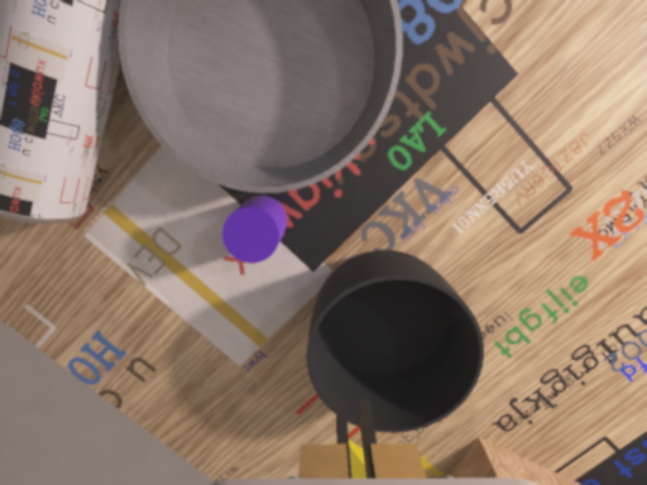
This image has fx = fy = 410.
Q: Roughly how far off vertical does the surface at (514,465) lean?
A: 0°
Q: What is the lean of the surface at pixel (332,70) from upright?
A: 90°
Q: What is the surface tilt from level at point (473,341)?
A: 89°
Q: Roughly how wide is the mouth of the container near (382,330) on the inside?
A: 9 cm
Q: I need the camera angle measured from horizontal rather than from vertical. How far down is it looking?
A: 74°
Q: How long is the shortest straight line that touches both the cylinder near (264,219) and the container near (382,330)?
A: 4 cm
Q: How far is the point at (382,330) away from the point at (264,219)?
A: 11 cm
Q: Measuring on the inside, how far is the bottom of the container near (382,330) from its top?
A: 5 cm
